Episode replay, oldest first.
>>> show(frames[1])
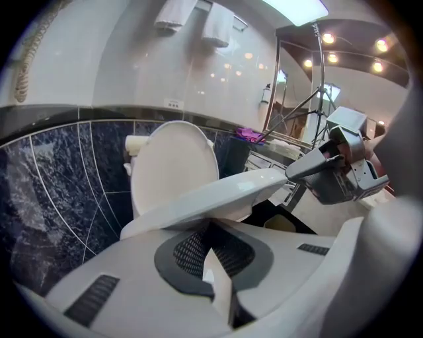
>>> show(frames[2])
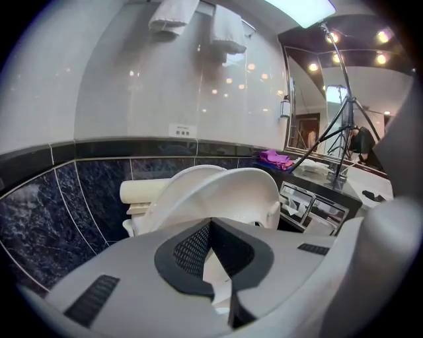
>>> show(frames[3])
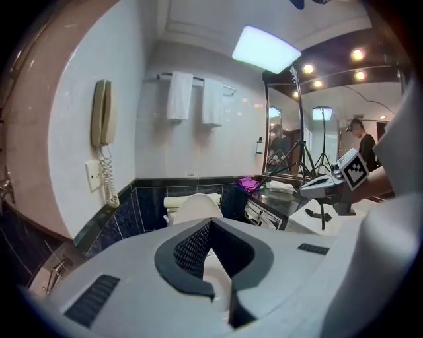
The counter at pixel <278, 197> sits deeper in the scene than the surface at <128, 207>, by 204 millimetres.
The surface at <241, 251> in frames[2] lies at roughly 62 millimetres from the camera.
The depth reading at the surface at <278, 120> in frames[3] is 978 millimetres.
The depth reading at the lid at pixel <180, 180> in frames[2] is 187 millimetres.
